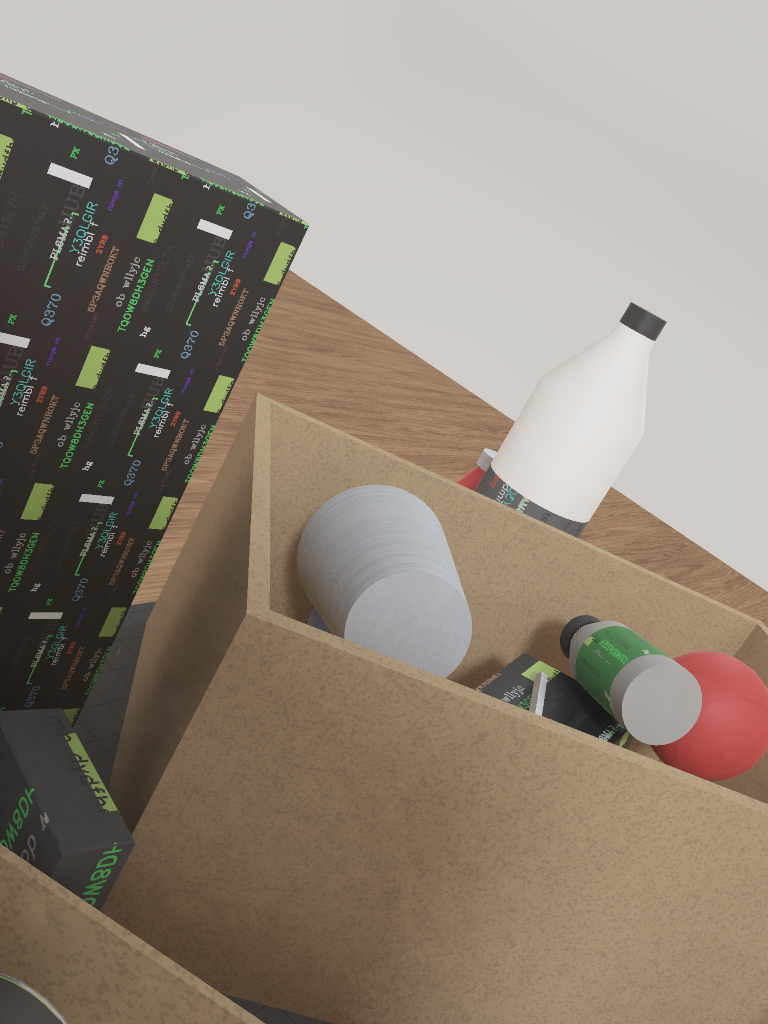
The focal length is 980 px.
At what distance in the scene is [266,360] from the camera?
397.8 centimetres

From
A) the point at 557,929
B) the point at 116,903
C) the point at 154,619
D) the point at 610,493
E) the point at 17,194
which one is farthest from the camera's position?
the point at 610,493

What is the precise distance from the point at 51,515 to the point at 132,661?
0.218 meters

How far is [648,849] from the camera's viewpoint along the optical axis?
403 millimetres

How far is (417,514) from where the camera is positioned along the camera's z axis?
51.7 centimetres

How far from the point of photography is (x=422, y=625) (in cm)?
45.2

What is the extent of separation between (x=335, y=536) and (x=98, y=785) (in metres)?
0.186

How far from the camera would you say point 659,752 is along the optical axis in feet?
1.763

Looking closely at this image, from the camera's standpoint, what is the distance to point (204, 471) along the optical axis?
104.10 inches

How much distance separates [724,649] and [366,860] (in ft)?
1.231

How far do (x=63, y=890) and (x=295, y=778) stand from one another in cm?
8.9

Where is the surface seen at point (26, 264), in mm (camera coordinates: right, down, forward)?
(-117, -81, 322)

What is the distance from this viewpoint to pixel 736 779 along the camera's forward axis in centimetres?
62.8

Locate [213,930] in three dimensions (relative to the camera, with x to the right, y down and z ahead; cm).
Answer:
(-6.9, 16.9, 39.6)

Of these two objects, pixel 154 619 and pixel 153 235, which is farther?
pixel 154 619

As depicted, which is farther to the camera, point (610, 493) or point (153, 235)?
point (610, 493)

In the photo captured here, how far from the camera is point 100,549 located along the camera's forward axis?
41.3 centimetres
